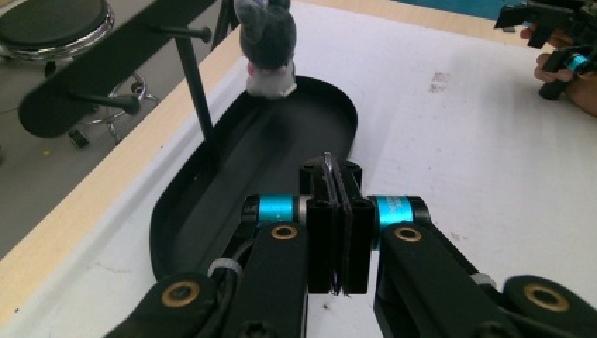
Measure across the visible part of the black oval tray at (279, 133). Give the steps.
Real size: about 27.3 cm
Opposite edges: (150, 242), (338, 90)
Size in pixels = sqrt((338 - 150)^2 + (242 - 90)^2) = 242 px
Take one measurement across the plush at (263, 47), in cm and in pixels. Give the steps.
Real size: about 5.5 cm
Opposite edges: (242, 51), (295, 43)
Size in pixels = sqrt((295 - 242)^2 + (51 - 43)^2) = 54 px
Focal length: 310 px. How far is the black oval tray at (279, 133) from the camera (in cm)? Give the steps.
Distance from the camera = focal length * real size / size in pixels = 310 * 27.3 / 242 = 35.0 cm
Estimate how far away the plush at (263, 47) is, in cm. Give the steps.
Distance from the camera = focal length * real size / size in pixels = 310 * 5.5 / 54 = 31.6 cm
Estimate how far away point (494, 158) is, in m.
0.355
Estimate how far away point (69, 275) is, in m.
0.278
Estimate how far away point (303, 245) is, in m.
0.068
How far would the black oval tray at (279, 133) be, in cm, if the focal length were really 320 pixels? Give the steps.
Distance from the camera = focal length * real size / size in pixels = 320 * 27.3 / 242 = 36.1 cm
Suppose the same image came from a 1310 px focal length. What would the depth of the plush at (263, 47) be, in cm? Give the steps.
Distance from the camera = focal length * real size / size in pixels = 1310 * 5.5 / 54 = 133.4 cm
